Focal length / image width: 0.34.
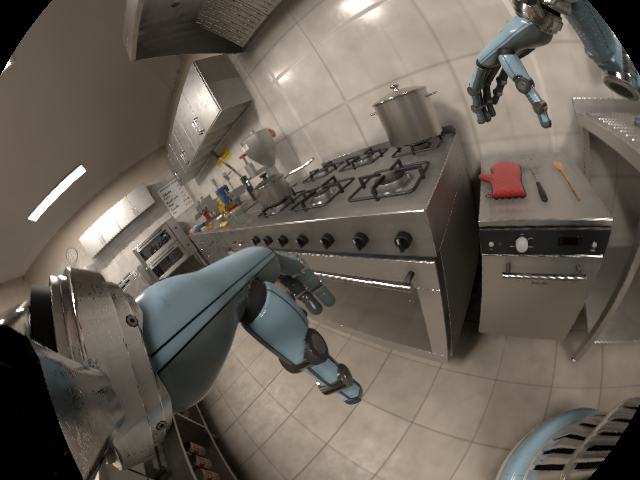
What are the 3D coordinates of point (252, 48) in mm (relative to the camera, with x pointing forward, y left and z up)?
(1049, 474, 1345)

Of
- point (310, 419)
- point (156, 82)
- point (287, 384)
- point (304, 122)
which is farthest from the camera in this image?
point (156, 82)

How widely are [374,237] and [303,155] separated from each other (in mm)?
1174

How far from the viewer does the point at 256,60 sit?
1.11 m

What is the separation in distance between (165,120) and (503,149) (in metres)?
4.14

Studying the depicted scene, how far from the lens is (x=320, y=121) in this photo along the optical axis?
1224mm

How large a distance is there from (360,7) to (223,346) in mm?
1275

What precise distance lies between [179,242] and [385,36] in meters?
3.83

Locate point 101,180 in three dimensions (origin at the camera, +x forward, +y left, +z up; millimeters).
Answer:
(2338, 3883, 1057)

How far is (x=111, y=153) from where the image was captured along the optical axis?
1998 mm

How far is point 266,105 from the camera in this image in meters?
1.37

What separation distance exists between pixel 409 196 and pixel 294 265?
39.8 cm

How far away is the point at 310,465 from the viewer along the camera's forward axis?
63.5 centimetres

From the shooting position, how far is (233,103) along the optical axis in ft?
4.20

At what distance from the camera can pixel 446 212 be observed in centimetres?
51.7

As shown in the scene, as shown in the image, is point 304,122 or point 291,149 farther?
point 291,149

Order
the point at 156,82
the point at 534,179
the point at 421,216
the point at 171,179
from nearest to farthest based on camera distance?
the point at 421,216, the point at 534,179, the point at 156,82, the point at 171,179

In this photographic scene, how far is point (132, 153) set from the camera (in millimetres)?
2595

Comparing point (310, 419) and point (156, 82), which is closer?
point (310, 419)

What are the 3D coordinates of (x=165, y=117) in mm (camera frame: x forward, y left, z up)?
(2441, 2457, 1948)

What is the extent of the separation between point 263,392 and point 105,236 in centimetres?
383.9

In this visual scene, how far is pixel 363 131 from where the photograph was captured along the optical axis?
1.11 meters

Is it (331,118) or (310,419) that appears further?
(331,118)
